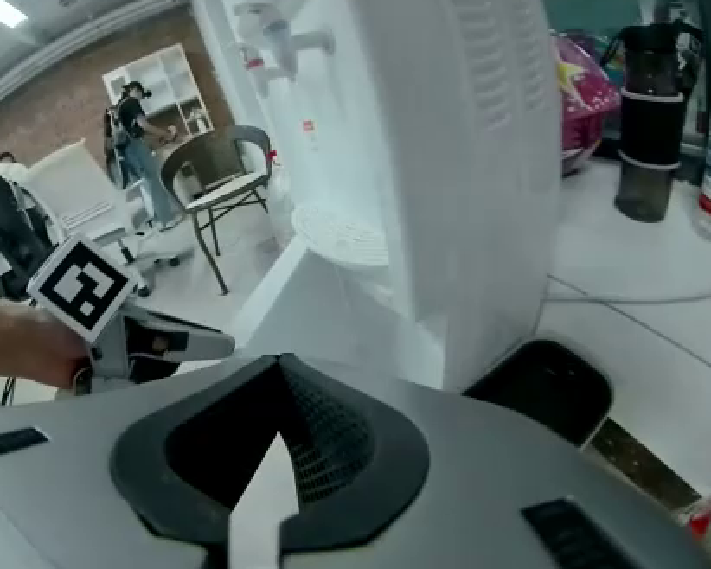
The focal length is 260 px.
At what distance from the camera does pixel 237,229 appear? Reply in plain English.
The z-distance from the camera to pixel 237,229 is 165 centimeters.
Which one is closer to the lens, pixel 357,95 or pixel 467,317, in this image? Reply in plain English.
Weighing pixel 357,95 against pixel 467,317 for camera distance, the nearer is pixel 357,95.
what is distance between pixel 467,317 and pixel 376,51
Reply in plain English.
The real-world distance between pixel 467,317 and pixel 376,51 is approximately 27 centimeters.
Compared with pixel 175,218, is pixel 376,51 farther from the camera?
no
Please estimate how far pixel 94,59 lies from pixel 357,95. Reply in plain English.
The Euclidean distance from pixel 94,59 to pixel 357,95 measures 409 centimeters.
